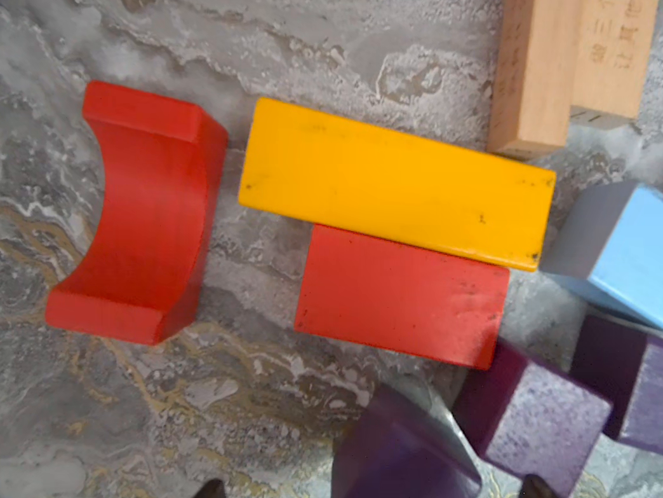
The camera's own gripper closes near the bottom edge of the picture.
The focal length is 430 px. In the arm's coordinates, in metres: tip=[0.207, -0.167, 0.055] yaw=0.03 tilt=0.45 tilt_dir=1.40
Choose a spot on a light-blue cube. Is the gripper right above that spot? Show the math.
Light-blue cube: pixel (635, 255)
Spot straight below the gripper: (369, 458)
Gap right in the image ≈ 0.071 m
Gap up in the image ≈ 0.049 m
Image right, in the arm's axes = (cos(yaw), sin(yaw)) = (cos(0.03), sin(0.03)) = (1.000, 0.030)
Image up, in the arm's axes = (-sin(yaw), cos(yaw)) = (-0.030, 1.000)
Move = gap right * image right + gap up * image up = 0.071 * (1.000, 0.030) + 0.049 * (-0.030, 1.000) = (0.070, 0.051) m
Target = tip + move = (0.207, -0.167) + (0.070, 0.051) = (0.277, -0.116) m
Length of the move = sqrt(0.070^2 + 0.051^2) = 0.087 m
Lined up (within 0.02 m)? 0.087 >= 0.02, so no
